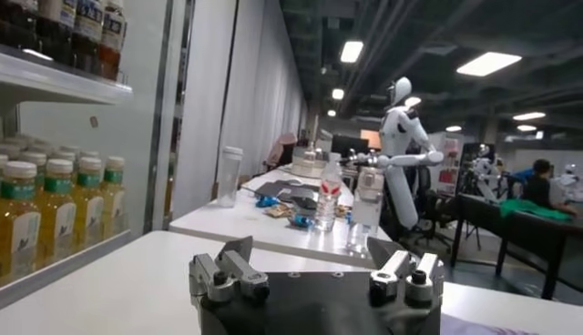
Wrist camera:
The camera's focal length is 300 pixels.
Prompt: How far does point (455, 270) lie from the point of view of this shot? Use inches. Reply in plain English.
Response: From where the picture was taken, point (455, 270) is about 117.3 in away.

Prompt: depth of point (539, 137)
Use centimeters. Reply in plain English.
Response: The distance from the camera to point (539, 137) is 623.2 cm.

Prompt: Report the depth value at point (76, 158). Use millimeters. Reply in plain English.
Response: Point (76, 158) lies at roughly 678 mm from the camera.

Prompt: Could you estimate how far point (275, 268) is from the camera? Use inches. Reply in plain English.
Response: Seen from the camera, point (275, 268) lies at a depth of 22.2 in.

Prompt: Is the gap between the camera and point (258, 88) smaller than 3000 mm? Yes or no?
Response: no

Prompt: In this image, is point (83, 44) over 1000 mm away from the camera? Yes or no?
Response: no

